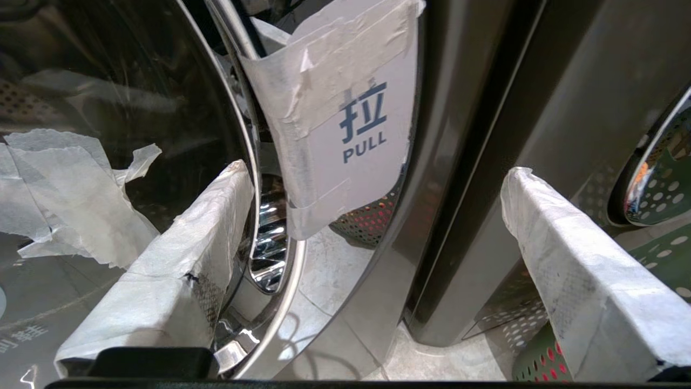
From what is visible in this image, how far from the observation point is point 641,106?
249 mm

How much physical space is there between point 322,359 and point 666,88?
38.9cm

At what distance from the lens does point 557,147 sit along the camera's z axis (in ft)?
0.83

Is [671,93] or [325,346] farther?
[325,346]

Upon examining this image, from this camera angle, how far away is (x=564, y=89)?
0.21 metres

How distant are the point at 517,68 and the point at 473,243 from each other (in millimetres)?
183

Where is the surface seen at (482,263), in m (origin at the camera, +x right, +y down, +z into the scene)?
(0.153, 0.070, 0.384)

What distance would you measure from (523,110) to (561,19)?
0.06 metres

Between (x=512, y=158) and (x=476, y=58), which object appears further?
(x=512, y=158)

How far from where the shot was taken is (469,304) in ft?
1.58

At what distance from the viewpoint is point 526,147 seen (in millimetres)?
242

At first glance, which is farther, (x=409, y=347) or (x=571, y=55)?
(x=409, y=347)

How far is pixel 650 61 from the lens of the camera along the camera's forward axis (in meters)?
0.21

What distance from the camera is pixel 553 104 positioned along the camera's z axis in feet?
0.70

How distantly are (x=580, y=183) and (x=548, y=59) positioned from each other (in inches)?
6.34

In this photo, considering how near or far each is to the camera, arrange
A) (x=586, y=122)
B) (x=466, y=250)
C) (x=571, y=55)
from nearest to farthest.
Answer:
(x=571, y=55) < (x=586, y=122) < (x=466, y=250)

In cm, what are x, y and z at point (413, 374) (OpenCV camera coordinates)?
(12.1, 30.2, 60.7)

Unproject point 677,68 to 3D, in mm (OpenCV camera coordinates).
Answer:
(218, -85, 227)

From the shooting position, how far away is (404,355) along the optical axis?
621 millimetres

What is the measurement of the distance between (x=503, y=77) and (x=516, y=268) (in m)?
0.28

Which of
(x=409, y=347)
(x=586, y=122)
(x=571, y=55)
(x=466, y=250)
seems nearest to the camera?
(x=571, y=55)

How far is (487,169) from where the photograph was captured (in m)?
0.27

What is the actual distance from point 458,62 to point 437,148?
0.07m
